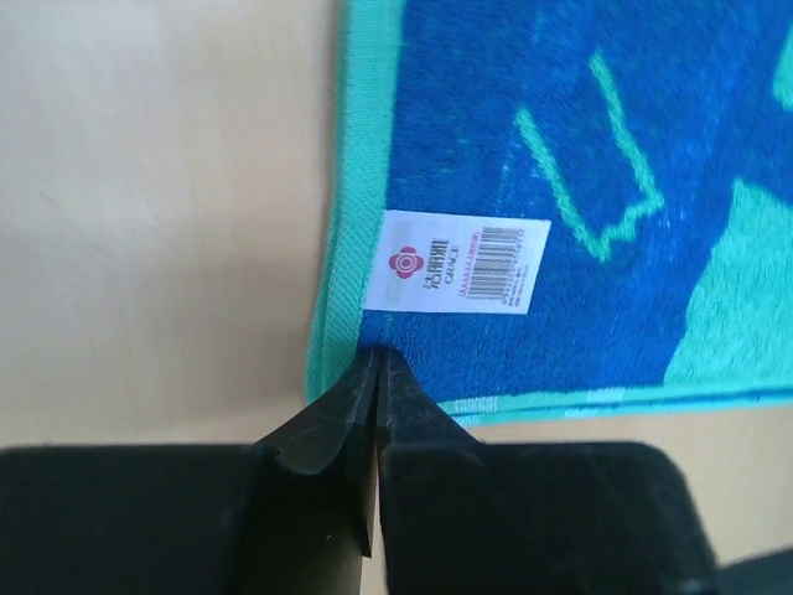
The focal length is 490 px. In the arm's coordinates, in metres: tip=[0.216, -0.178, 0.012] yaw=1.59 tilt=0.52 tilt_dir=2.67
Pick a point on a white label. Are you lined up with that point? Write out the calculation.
White label: pixel (439, 263)
Where the gripper would land: (380, 356)
Error right in the picture ≈ 0.018 m
Error up in the picture ≈ 0.030 m
Picture right, in the arm's axes = (cos(yaw), sin(yaw)) = (cos(1.59), sin(1.59)) = (-0.019, 1.000)
Picture up, in the arm's axes = (-sin(yaw), cos(yaw)) = (-1.000, -0.019)
Move = error right · picture right + error up · picture up = 0.018 · (-0.019, 1.000) + 0.030 · (-1.000, -0.019) = (-0.030, 0.017) m
New position = tip + move = (0.216, -0.178) + (-0.030, 0.017) = (0.186, -0.161) m
Distance to move = √((-0.030)² + 0.017²) = 0.034 m
Lined up (within 0.02 m)? 0.034 ≥ 0.02, so no
